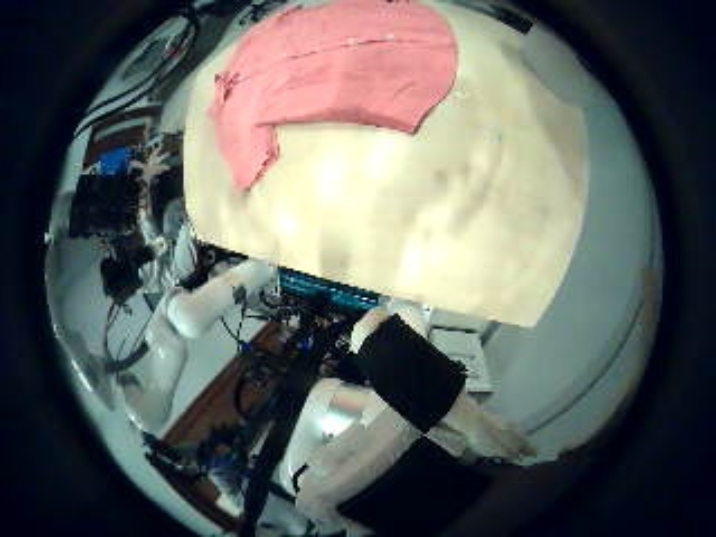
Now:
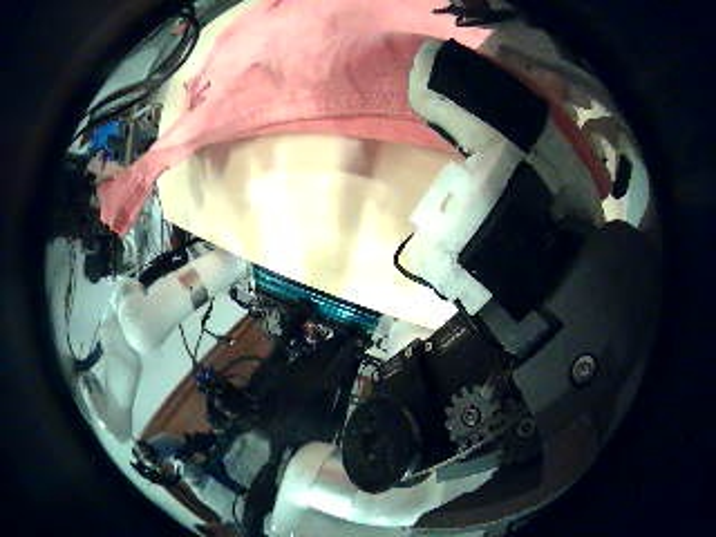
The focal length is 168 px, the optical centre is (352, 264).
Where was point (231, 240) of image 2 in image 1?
[263, 250]
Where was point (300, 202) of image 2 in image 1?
[315, 221]
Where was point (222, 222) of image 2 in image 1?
[256, 238]
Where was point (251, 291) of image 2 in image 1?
[277, 293]
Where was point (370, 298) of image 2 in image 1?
[366, 282]
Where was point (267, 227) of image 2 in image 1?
[292, 239]
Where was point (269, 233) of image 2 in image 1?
[294, 243]
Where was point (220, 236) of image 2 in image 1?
[253, 248]
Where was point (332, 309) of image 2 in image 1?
[341, 299]
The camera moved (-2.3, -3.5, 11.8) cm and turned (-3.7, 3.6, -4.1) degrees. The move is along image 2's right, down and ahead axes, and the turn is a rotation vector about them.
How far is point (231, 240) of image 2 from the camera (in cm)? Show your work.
Same point in image 1: (263, 250)
Lens distortion: too large to triangulate
Depth by eye ≈ 29.5 cm
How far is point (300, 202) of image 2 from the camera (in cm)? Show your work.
Same point in image 1: (315, 221)
Lens distortion: small
Corrected for the turn = (315, 221) rotated by (3.7, -3.6, 4.1) degrees = (307, 205)
Shift in x = 307 − 300 = 7 px, too small to triangulate
Depth by eye ≈ 21.5 cm
